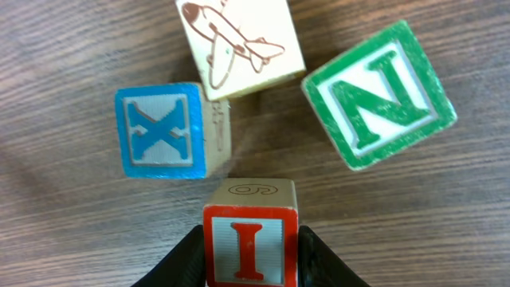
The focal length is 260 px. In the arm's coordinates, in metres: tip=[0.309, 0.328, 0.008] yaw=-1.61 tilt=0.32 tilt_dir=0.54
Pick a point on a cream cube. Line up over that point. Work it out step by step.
Cream cube: pixel (238, 44)
Spot straight below the gripper: (251, 237)
Error right in the picture ≈ -0.002 m
Error up in the picture ≈ 0.065 m
Picture right, in the arm's axes = (cos(yaw), sin(yaw)) = (cos(-1.61), sin(-1.61)) = (-0.039, -0.999)
Picture up, in the arm's axes = (-sin(yaw), cos(yaw)) = (0.999, -0.039)
Move = error right × picture right + error up × picture up = -0.002 × (-0.039, -0.999) + 0.065 × (0.999, -0.039) = (0.065, -0.001) m
Target = tip + move = (0.309, 0.328) + (0.065, -0.001) = (0.374, 0.327) m
Distance to move = √(0.065² + (-0.001)²) = 0.065 m
Lined up before the move (within 0.02 m)? 0.065 ≥ 0.02, so no
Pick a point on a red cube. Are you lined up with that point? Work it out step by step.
Red cube: pixel (249, 239)
Spot straight below the gripper: (251, 237)
Error right in the picture ≈ 0.002 m
Error up in the picture ≈ 0.006 m
Picture right, in the arm's axes = (cos(yaw), sin(yaw)) = (cos(-1.61), sin(-1.61)) = (-0.039, -0.999)
Picture up, in the arm's axes = (-sin(yaw), cos(yaw)) = (0.999, -0.039)
Move = error right × picture right + error up × picture up = 0.002 × (-0.039, -0.999) + 0.006 × (0.999, -0.039) = (0.006, -0.002) m
Target = tip + move = (0.309, 0.328) + (0.006, -0.002) = (0.315, 0.326) m
Distance to move = √(0.006² + (-0.002)²) = 0.006 m
Lined up (within 0.02 m)? 0.006 < 0.02, so yes
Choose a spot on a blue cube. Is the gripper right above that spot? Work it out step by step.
Blue cube: pixel (162, 132)
Spot straight below the gripper: (251, 237)
Error right in the picture ≈ -0.027 m
Error up in the picture ≈ 0.039 m
Picture right, in the arm's axes = (cos(yaw), sin(yaw)) = (cos(-1.61), sin(-1.61)) = (-0.039, -0.999)
Picture up, in the arm's axes = (-sin(yaw), cos(yaw)) = (0.999, -0.039)
Move = error right × picture right + error up × picture up = -0.027 × (-0.039, -0.999) + 0.039 × (0.999, -0.039) = (0.040, 0.025) m
Target = tip + move = (0.309, 0.328) + (0.040, 0.025) = (0.349, 0.353) m
Distance to move = √(0.040² + 0.025²) = 0.047 m
Lined up (within 0.02 m)? 0.047 ≥ 0.02, so no
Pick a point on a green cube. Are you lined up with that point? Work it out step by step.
Green cube: pixel (378, 96)
Spot straight below the gripper: (251, 237)
Error right in the picture ≈ 0.036 m
Error up in the picture ≈ 0.050 m
Picture right, in the arm's axes = (cos(yaw), sin(yaw)) = (cos(-1.61), sin(-1.61)) = (-0.039, -0.999)
Picture up, in the arm's axes = (-sin(yaw), cos(yaw)) = (0.999, -0.039)
Move = error right × picture right + error up × picture up = 0.036 × (-0.039, -0.999) + 0.050 × (0.999, -0.039) = (0.049, -0.038) m
Target = tip + move = (0.309, 0.328) + (0.049, -0.038) = (0.358, 0.290) m
Distance to move = √(0.049² + (-0.038)²) = 0.062 m
Lined up (within 0.02 m)? 0.062 ≥ 0.02, so no
